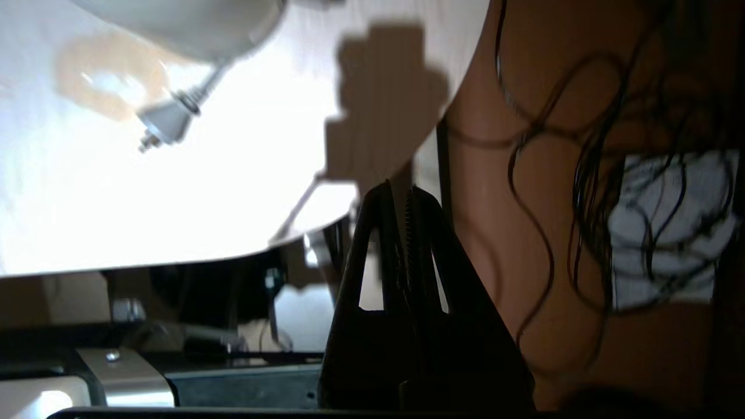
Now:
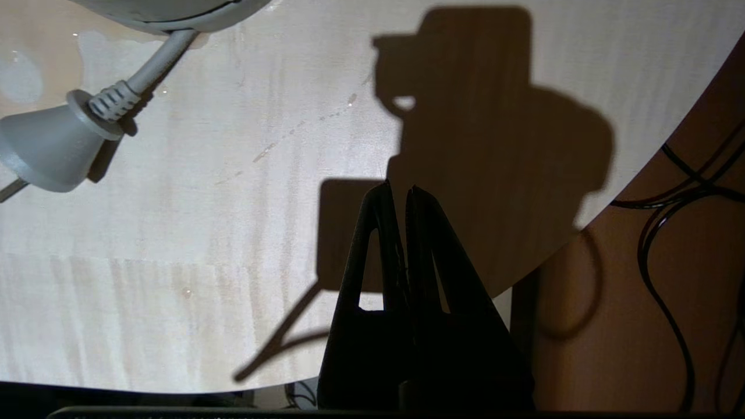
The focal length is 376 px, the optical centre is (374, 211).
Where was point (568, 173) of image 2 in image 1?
[416, 111]
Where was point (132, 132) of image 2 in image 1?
[200, 113]
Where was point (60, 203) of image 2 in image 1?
[158, 156]
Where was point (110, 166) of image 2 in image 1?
[188, 132]
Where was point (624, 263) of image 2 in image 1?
[499, 182]
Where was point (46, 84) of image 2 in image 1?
[148, 91]
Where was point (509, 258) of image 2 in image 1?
[396, 155]
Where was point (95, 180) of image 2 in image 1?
[179, 141]
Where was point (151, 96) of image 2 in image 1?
[209, 93]
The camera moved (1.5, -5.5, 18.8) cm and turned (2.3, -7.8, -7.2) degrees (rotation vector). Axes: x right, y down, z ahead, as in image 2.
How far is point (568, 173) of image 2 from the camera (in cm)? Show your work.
In image 1: (416, 111)
Lens distortion: small
Corrected for the turn = (416, 111) rotated by (-2.3, 7.8, 7.2) degrees = (480, 134)
Disparity in x = 480 - 568 = -88 px
Pixels from centre = 480 - 374 = 106 px
Depth = (focal length * move right - pixels from centre * move ahead) / disparity = (376 * 1.5 - 106 * 18.8) / (-88) = (564 - 1992.8) / (-88) = -1428.8 / (-88) = 16.2 cm
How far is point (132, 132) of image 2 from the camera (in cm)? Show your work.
In image 1: (200, 113)
Lens distortion: small
Corrected for the turn = (200, 113) rotated by (-2.3, 7.8, 7.2) degrees = (272, 117)
Disparity in x = 272 - 132 = 140 px
Pixels from centre = 272 - 374 = -102 px
Depth = (focal length * move right - pixels from centre * move ahead) / disparity = (376 * 1.5 - (-102) * 18.8) / 140 = (564 - (-1917.6)) / 140 = 2481.6 / 140 = 17.7 cm
